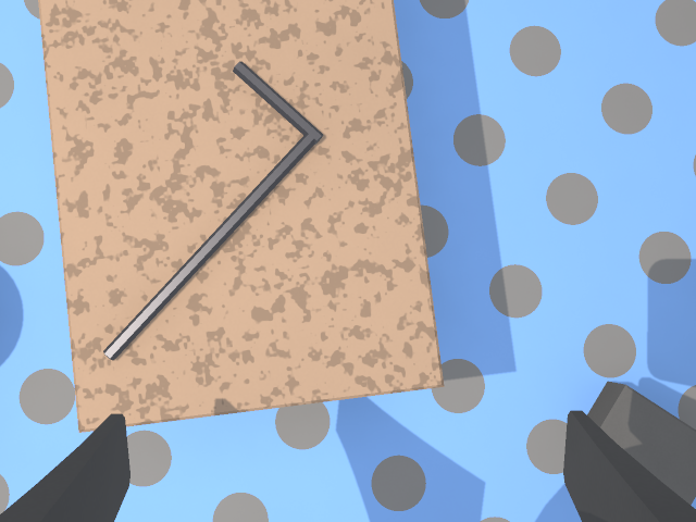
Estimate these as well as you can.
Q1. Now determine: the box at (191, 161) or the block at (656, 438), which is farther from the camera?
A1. The block is the more distant one.

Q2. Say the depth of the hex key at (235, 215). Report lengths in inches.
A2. It's 8.0 in away.

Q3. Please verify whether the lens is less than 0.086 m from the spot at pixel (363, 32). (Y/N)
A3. N

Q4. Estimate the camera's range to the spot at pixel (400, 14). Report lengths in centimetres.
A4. Its depth is about 31.8 cm.

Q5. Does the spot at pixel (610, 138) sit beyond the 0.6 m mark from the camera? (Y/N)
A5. N

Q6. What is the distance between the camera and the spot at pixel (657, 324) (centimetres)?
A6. Approximately 31.4 cm.

